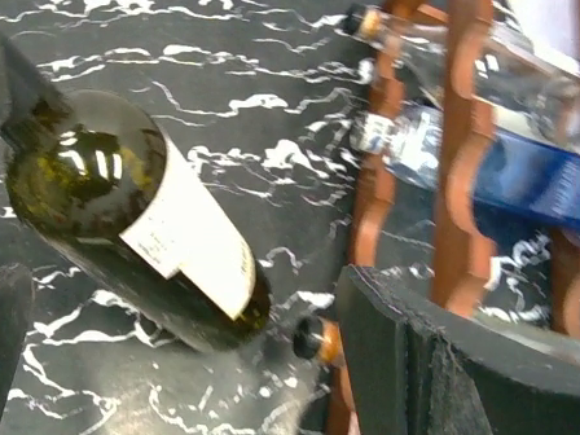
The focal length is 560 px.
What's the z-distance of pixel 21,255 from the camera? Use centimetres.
36.7 centimetres
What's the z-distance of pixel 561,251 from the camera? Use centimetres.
55.7 centimetres
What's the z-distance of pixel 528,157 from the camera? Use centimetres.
49.1 centimetres
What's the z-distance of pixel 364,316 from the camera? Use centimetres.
13.0 centimetres
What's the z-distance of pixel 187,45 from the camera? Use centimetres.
48.4 centimetres
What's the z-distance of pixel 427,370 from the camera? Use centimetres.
9.7 centimetres
